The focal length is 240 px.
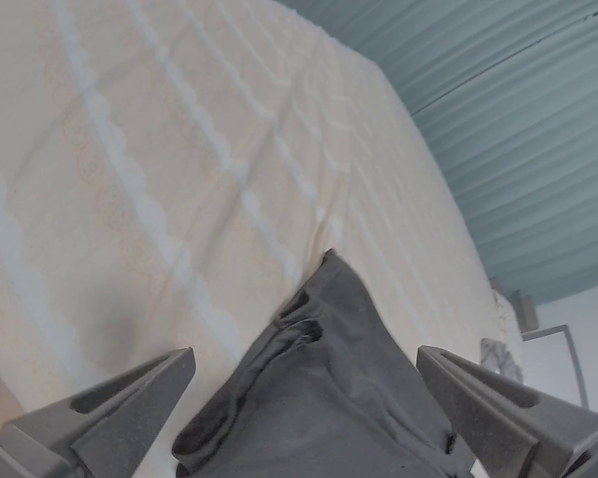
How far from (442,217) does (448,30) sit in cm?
123.2

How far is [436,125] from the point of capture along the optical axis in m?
1.281

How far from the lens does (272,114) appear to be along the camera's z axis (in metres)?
0.244

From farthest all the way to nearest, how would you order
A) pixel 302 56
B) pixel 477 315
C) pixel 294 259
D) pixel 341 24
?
1. pixel 341 24
2. pixel 477 315
3. pixel 302 56
4. pixel 294 259

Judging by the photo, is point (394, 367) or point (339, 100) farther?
point (339, 100)

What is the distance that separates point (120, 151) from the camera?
12.5 cm

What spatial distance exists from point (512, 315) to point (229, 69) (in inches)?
68.55

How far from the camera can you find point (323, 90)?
0.377 meters

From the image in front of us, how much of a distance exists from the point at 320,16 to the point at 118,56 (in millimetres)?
1831

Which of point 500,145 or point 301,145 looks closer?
point 301,145

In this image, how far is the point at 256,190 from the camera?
0.198m

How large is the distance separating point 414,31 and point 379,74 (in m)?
0.571

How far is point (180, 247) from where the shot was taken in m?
0.138

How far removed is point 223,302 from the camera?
14.8cm

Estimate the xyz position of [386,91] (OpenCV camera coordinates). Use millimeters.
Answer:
(366, -623, 885)

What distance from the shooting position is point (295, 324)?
0.166 metres

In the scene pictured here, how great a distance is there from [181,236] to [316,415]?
0.152m

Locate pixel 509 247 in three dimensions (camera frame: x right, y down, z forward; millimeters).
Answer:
(1455, 65, 1340)

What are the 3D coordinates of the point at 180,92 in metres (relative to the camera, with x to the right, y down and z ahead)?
(-0.099, -0.121, 0.171)

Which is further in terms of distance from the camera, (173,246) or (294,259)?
(294,259)

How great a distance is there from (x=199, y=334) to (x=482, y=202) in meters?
1.753

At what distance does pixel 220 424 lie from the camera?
10.9 centimetres

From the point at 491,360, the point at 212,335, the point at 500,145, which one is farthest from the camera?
the point at 500,145
